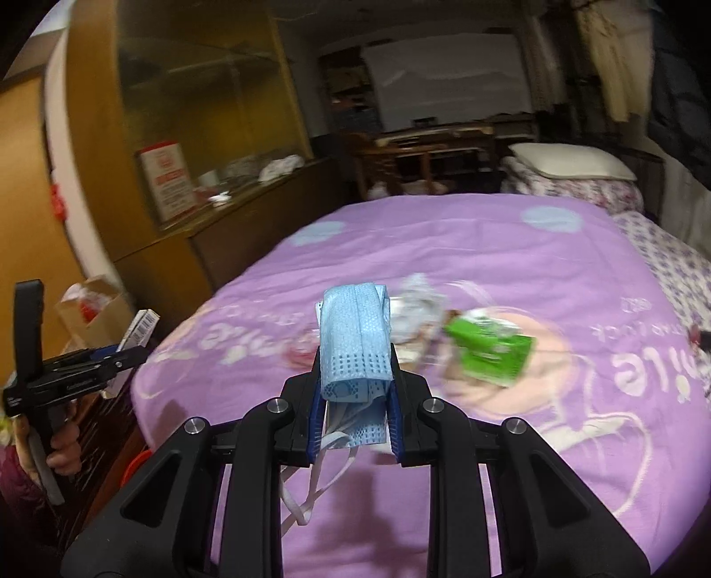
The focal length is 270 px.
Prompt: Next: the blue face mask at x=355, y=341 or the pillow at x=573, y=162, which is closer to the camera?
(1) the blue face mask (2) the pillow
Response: 1

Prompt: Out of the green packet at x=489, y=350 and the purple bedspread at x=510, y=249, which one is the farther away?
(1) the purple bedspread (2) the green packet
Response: 1

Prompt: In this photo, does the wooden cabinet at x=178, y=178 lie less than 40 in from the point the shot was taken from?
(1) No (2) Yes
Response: 2

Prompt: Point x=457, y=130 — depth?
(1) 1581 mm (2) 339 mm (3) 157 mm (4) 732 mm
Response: 1

